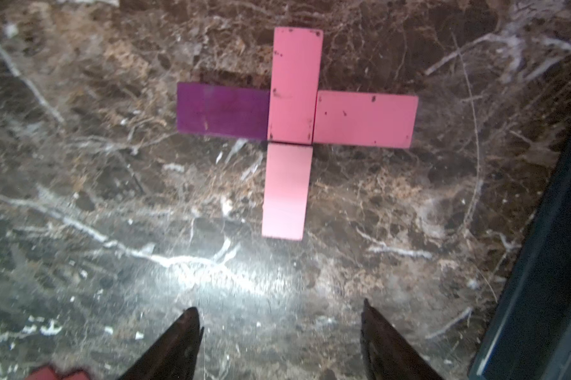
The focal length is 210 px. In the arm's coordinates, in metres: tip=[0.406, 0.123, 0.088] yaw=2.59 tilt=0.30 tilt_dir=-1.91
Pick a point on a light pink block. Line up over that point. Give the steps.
Light pink block: pixel (297, 42)
Where the gripper would land: (286, 246)
Offset right in the image ≈ 0.006 m
Offset up in the image ≈ 0.127 m
Image right, in the arm's axes = (cos(yaw), sin(yaw)) = (cos(2.59), sin(2.59)) = (-0.852, 0.524)
Image up, in the arm's axes = (-sin(yaw), cos(yaw)) = (-0.524, -0.852)
Move = offset right × image right + offset up × image up = 0.006 × (-0.852, 0.524) + 0.127 × (-0.524, -0.852) = (-0.072, -0.105) m
Goal = tip + move = (0.406, 0.123) + (-0.072, -0.105) = (0.334, 0.018) m
Distance to move = √((-0.072)² + (-0.105)²) = 0.127 m
Already lined up (within 0.02 m)? 0.127 ≥ 0.02, so no
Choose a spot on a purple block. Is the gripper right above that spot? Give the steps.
Purple block: pixel (216, 110)
Where the gripper would land: (286, 246)
Offset right in the image ≈ -0.045 m
Offset up in the image ≈ 0.092 m
Image right, in the arm's axes = (cos(yaw), sin(yaw)) = (cos(2.59), sin(2.59)) = (-0.852, 0.524)
Image up, in the arm's axes = (-sin(yaw), cos(yaw)) = (-0.524, -0.852)
Move = offset right × image right + offset up × image up = -0.045 × (-0.852, 0.524) + 0.092 × (-0.524, -0.852) = (-0.010, -0.102) m
Goal = tip + move = (0.406, 0.123) + (-0.010, -0.102) = (0.396, 0.021) m
Distance to move = √((-0.010)² + (-0.102)²) = 0.102 m
Lined up (within 0.02 m)? 0.102 ≥ 0.02, so no
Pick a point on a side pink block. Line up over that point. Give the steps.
Side pink block: pixel (362, 119)
Where the gripper would land: (286, 246)
Offset right in the image ≈ 0.048 m
Offset up in the image ≈ 0.087 m
Image right, in the arm's axes = (cos(yaw), sin(yaw)) = (cos(2.59), sin(2.59)) = (-0.852, 0.524)
Image up, in the arm's axes = (-sin(yaw), cos(yaw)) = (-0.524, -0.852)
Move = offset right × image right + offset up × image up = 0.048 × (-0.852, 0.524) + 0.087 × (-0.524, -0.852) = (-0.086, -0.049) m
Goal = tip + move = (0.406, 0.123) + (-0.086, -0.049) = (0.320, 0.074) m
Distance to move = √((-0.086)² + (-0.049)²) = 0.099 m
Already lined up (within 0.02 m)? 0.099 ≥ 0.02, so no
